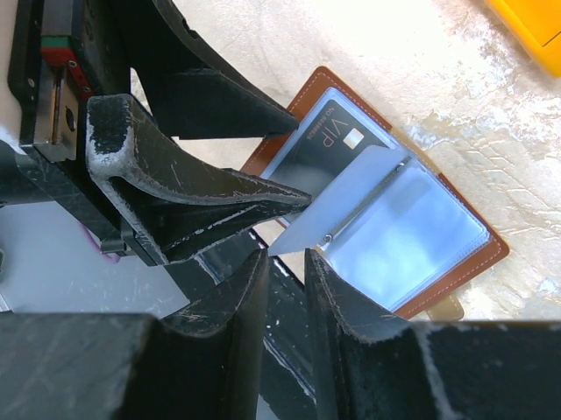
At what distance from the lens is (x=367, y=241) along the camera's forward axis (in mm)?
228

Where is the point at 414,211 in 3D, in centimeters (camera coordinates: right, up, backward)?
(7.7, 0.2, -20.9)

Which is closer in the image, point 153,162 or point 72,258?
point 153,162

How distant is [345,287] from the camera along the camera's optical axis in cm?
9.8

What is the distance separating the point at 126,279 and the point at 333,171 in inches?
11.90

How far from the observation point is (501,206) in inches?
7.63

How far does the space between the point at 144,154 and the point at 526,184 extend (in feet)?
0.635

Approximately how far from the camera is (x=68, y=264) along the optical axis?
1.529 ft

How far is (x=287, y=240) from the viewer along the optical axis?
18.7cm

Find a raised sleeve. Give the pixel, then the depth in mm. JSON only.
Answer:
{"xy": [351, 188], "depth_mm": 200}

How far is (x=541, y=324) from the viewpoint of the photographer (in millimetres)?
33

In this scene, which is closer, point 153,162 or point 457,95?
point 153,162

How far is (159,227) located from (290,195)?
0.061 metres

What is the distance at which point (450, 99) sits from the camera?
0.199 meters

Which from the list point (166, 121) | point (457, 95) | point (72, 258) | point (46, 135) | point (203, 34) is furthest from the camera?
point (72, 258)

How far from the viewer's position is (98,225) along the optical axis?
5.20 inches

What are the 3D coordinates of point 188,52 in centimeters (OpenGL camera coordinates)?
(-4.0, 6.7, -14.0)

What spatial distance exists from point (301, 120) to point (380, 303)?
0.427 ft
